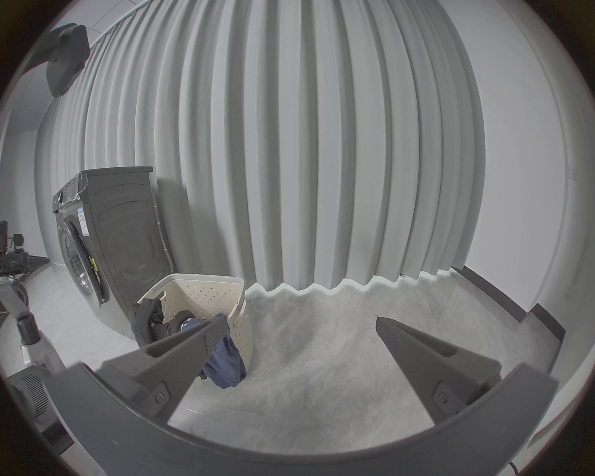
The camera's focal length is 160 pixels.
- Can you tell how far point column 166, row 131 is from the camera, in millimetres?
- 660mm
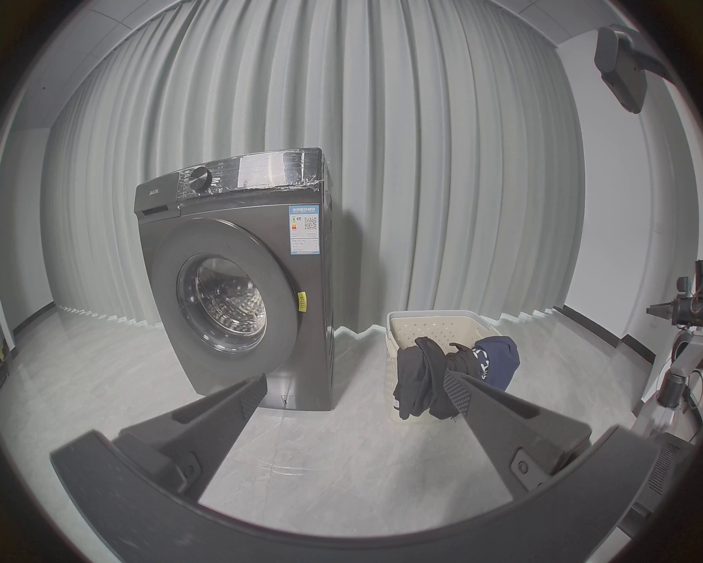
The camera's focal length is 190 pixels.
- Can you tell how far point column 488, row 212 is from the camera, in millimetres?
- 948mm
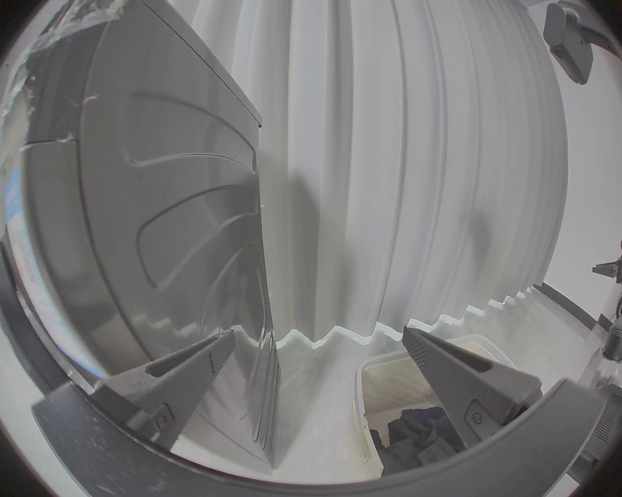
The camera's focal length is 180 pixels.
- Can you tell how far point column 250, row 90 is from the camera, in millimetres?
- 381mm
